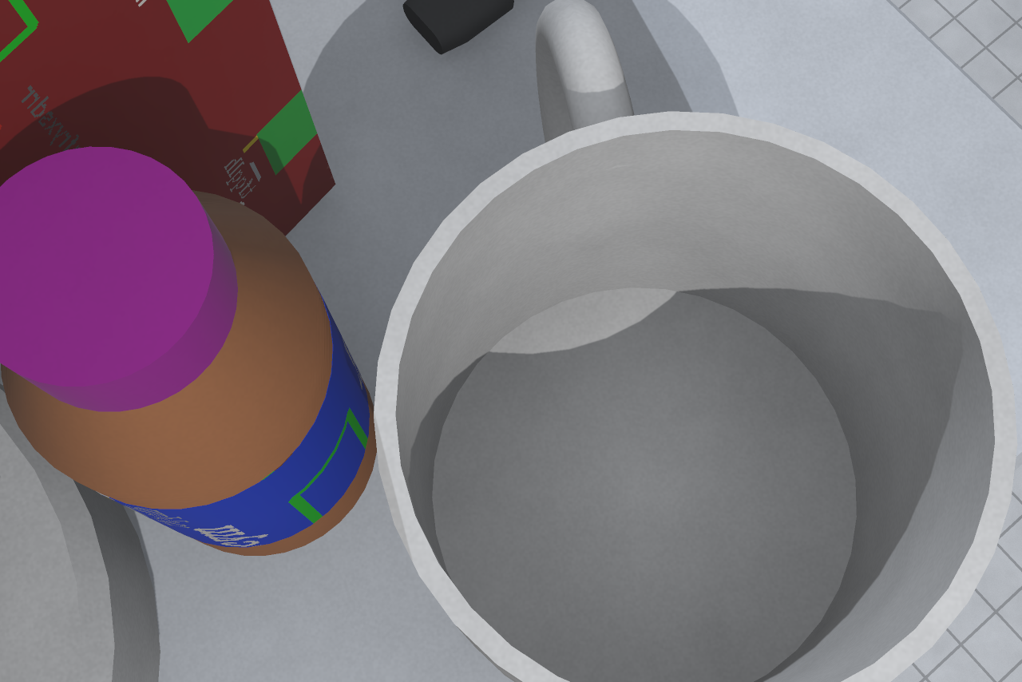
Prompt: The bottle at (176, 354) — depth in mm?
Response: 146 mm

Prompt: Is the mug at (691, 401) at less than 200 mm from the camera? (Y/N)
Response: N

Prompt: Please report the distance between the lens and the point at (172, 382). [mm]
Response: 152 mm

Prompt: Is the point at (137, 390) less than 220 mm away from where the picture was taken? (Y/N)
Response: Y

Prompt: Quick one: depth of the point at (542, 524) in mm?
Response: 237 mm

